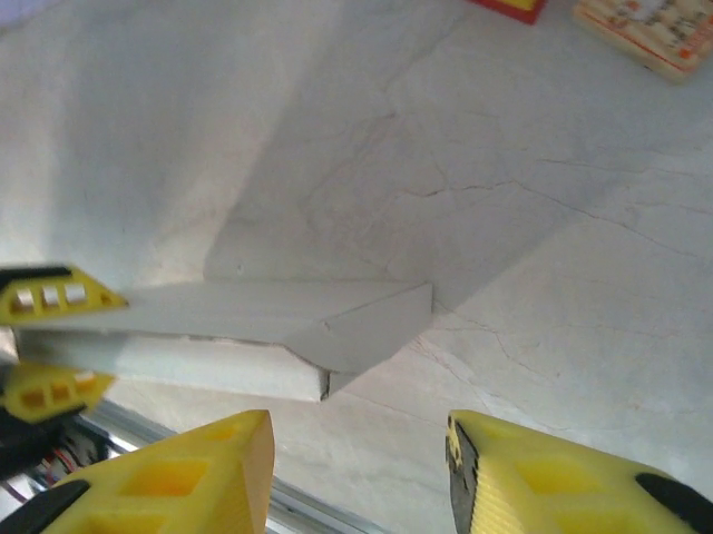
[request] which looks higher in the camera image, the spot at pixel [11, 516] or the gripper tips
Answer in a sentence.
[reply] The gripper tips are higher in the camera image.
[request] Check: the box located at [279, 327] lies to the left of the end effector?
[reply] Yes.
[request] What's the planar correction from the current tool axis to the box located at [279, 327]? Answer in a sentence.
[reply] In the end effector's frame, pointing the fingers straight at the box located at [279, 327] calls for a shift of 2.9 centimetres to the left and 2.1 centimetres down.
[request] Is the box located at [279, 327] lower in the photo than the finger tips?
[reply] No.
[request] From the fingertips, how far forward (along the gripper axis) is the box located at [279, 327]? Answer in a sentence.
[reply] The forward distance from the fingertips along the gripper's axis to the box located at [279, 327] is 7.2 centimetres.
